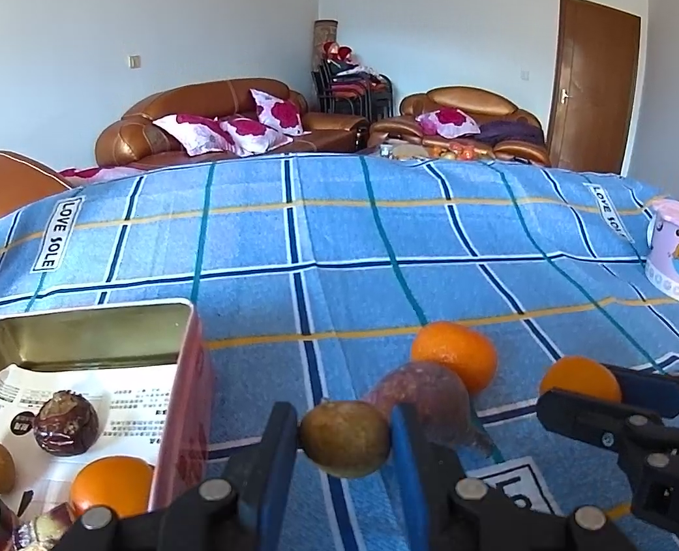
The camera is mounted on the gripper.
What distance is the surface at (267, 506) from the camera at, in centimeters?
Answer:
7.1 cm
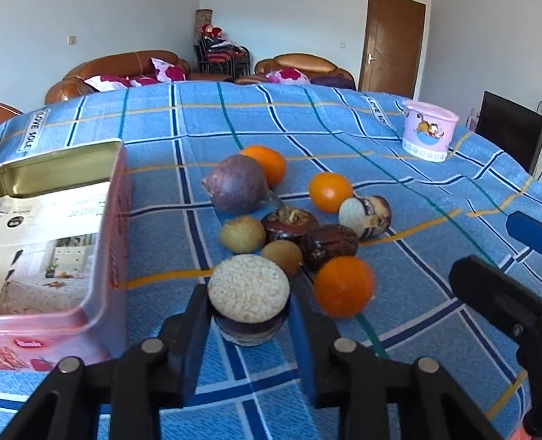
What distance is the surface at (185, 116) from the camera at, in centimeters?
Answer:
37.3 cm
